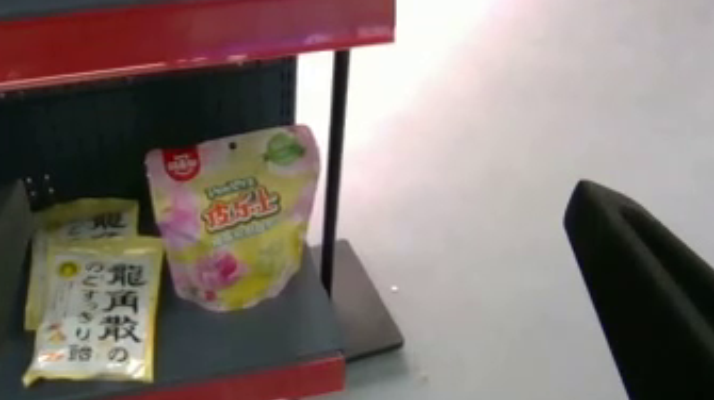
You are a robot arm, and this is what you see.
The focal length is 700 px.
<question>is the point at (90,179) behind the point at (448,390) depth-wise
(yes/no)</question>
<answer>no</answer>
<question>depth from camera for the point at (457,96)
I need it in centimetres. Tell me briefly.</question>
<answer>The camera is 210.0 cm from the point at (457,96).</answer>
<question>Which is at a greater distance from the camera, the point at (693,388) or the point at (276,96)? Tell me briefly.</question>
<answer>That would be the point at (276,96).</answer>
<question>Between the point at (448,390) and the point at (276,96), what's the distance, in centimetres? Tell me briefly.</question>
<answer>Looks like 78.3 cm.</answer>
